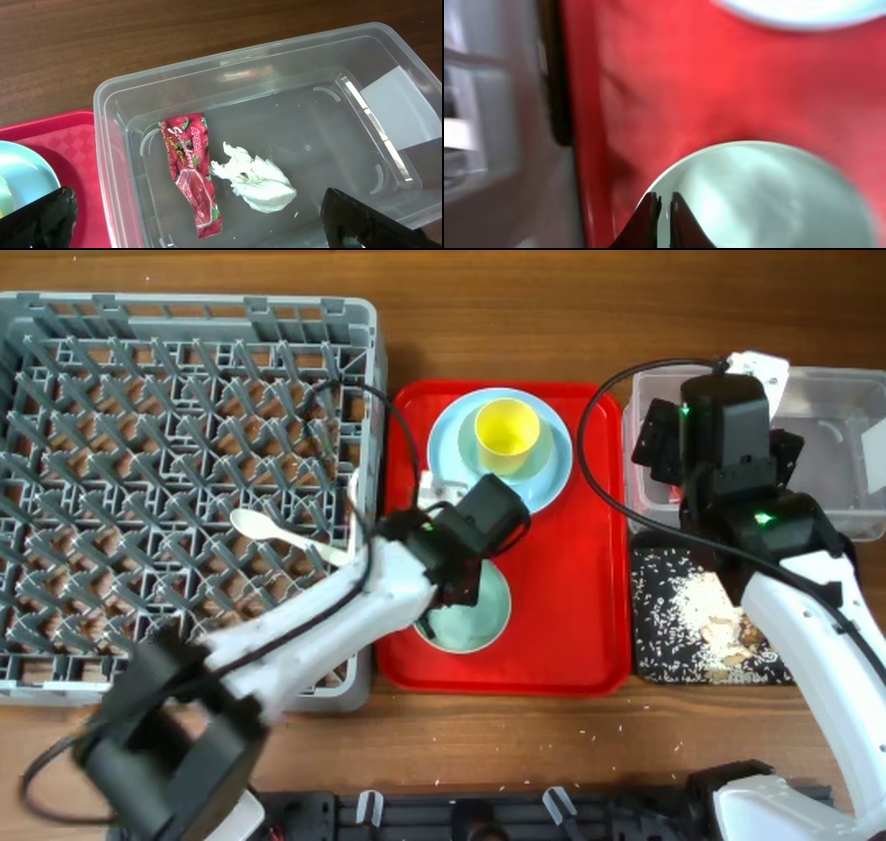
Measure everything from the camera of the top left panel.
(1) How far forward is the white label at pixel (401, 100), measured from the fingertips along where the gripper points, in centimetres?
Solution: approx. 18.4 centimetres
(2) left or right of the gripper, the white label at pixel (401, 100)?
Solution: right
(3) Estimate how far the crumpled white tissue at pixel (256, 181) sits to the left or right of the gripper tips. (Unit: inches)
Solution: 2.3 inches to the right
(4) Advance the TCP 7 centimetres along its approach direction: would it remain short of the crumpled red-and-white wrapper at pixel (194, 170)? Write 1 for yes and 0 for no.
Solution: 1
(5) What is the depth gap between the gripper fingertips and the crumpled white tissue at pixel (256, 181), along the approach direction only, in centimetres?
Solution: approx. 13.6 centimetres
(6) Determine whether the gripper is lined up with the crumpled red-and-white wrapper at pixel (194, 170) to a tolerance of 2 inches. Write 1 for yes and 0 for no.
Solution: 0
